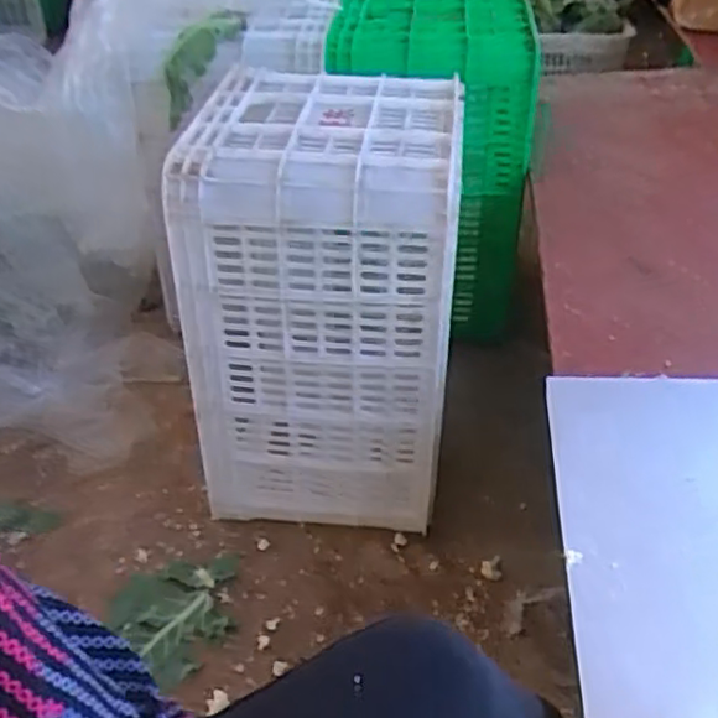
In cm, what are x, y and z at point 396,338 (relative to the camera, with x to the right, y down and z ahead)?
(4.0, -2.2, 88.1)

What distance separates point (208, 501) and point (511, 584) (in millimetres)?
414

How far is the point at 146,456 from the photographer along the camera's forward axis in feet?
3.96

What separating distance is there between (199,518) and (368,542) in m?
0.23

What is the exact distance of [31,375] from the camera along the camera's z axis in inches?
49.68

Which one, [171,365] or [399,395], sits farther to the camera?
[171,365]

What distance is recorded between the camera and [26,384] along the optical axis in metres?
1.26

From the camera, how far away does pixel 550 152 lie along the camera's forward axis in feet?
4.12

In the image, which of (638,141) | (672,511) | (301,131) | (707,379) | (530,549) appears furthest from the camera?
(638,141)

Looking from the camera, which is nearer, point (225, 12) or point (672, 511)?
point (672, 511)

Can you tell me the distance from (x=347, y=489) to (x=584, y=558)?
41.1 centimetres

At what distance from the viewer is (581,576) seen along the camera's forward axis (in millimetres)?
644

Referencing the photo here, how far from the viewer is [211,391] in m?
0.96

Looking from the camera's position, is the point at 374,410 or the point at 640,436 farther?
the point at 374,410

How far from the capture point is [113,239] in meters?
1.33

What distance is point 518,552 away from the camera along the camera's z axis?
1044mm

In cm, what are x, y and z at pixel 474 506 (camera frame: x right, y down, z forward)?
(15.7, 20.1, 111.6)

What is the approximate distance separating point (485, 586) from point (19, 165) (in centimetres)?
91.7

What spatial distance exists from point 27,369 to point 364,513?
0.60 meters

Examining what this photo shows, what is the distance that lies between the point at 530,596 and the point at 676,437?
0.35 meters

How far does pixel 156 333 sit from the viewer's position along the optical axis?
53.10 inches

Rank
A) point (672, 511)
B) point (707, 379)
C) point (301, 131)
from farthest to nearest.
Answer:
point (301, 131) > point (707, 379) > point (672, 511)

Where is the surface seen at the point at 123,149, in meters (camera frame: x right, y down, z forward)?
(-0.345, -0.306, 1.197)
